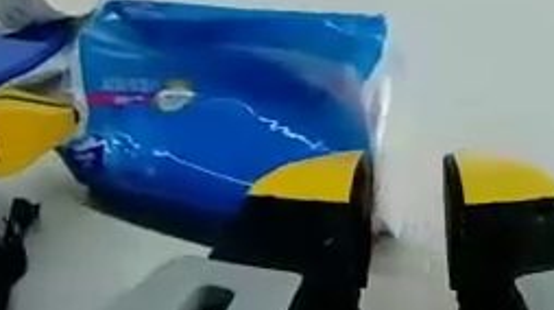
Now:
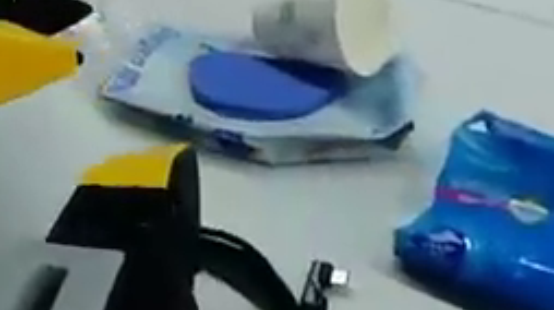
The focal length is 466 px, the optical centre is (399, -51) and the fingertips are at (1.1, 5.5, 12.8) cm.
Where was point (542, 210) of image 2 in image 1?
[188, 94]
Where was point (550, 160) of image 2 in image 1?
[181, 31]
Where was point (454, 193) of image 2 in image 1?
[108, 97]
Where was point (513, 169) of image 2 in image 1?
[148, 53]
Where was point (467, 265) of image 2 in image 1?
[106, 169]
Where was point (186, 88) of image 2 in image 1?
out of view
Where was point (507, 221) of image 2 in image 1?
[153, 115]
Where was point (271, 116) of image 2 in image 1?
[1, 79]
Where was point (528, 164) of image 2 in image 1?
[164, 43]
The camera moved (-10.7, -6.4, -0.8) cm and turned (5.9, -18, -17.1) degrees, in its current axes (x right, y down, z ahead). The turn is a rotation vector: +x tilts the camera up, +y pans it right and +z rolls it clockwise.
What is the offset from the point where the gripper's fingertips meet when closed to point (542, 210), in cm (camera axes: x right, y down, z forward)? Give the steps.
Match in image 1: (188, 94)
Lens distortion: too large to triangulate
Depth by eye ~ 17.6 cm
Right of the camera ~ 6.3 cm
Down from the camera ~ 11.6 cm
From the fingertips = (right, down, depth) - fingertips = (6.3, 11.6, 17.6) - (1.1, 5.5, 12.8) = (5.2, 6.1, 4.8) cm
Would closing now pinch that exact spot? no
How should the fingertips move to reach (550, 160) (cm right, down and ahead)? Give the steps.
Match in image 1: (181, 31)
Lens distortion: too large to triangulate
Depth by eye ~ 18.6 cm
Right of the camera ~ 6.8 cm
Down from the camera ~ 9.5 cm
From the fingertips = (right, down, depth) - fingertips = (6.8, 9.5, 18.6) - (1.1, 5.5, 12.8) = (5.7, 4.0, 5.8) cm
Would closing now pinch that exact spot? no
